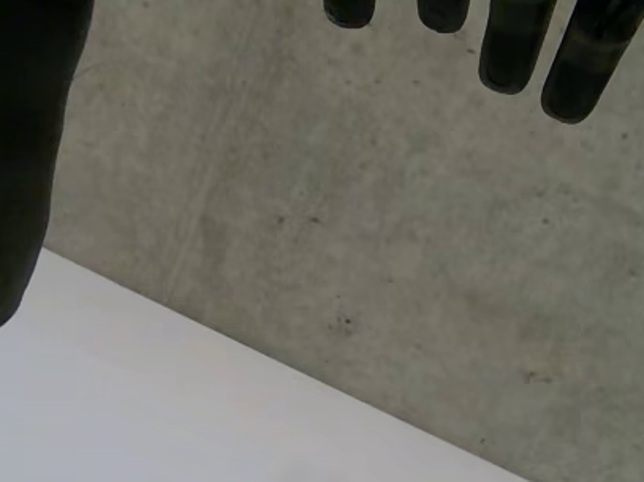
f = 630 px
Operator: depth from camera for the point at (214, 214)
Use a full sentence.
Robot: The z-distance from the camera to the point at (214, 214) is 716 millimetres.
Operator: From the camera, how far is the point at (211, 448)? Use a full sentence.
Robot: The distance from the camera to the point at (211, 448) comes out to 502 millimetres.
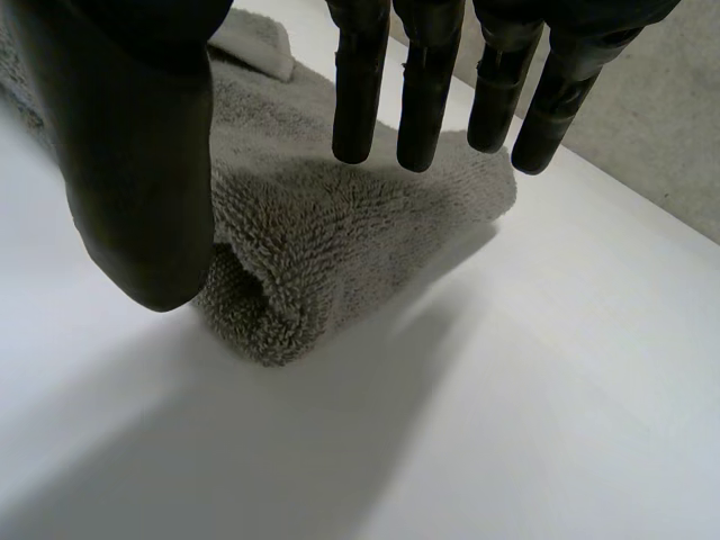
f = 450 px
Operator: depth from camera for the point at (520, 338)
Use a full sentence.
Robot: The z-distance from the camera to the point at (520, 338) is 343 millimetres.
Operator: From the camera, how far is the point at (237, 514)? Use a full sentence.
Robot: The distance from the camera to the point at (237, 514) comes out to 204 millimetres.
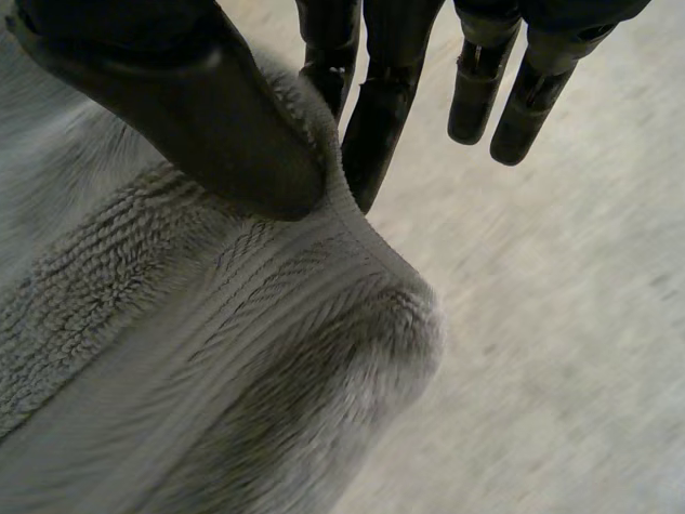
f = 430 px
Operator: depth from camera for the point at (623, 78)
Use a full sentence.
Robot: The z-distance from the camera to the point at (623, 78) is 659 millimetres.
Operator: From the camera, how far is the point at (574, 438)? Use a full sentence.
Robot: The distance from the camera to the point at (574, 438) comes out to 545 millimetres.
